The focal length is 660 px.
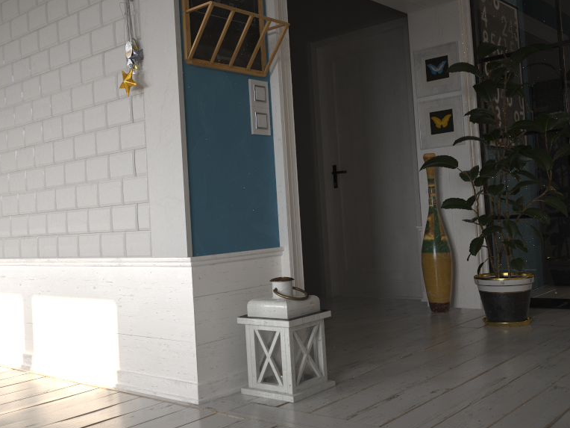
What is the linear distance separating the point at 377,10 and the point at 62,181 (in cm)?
324

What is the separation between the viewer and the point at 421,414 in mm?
2404

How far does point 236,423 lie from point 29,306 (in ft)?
5.64

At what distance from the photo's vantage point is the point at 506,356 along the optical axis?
320 centimetres

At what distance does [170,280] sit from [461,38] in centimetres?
302

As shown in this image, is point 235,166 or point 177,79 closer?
point 177,79

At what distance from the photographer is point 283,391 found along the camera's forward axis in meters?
2.71

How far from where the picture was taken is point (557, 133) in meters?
4.20

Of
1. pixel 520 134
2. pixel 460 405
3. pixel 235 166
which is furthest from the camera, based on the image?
pixel 520 134

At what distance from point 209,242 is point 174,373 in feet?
1.88

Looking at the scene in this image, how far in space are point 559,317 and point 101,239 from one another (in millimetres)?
2846

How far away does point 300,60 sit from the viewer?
6012 millimetres

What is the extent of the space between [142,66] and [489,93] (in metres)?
2.31

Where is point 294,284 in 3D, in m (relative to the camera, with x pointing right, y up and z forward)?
(0.04, -0.33, 3.14)

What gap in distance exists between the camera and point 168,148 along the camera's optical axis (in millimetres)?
2771

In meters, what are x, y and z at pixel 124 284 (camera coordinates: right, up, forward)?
(-0.74, -0.32, 3.04)

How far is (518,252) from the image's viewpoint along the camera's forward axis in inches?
184

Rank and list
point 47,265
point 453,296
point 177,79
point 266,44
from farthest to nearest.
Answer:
point 453,296
point 47,265
point 266,44
point 177,79

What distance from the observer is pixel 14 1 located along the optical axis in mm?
3581

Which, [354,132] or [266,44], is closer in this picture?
[266,44]

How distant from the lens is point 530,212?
395 cm

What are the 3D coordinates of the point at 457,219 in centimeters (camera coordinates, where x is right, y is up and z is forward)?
(126, -4, 480)

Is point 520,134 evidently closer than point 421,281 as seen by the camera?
Yes
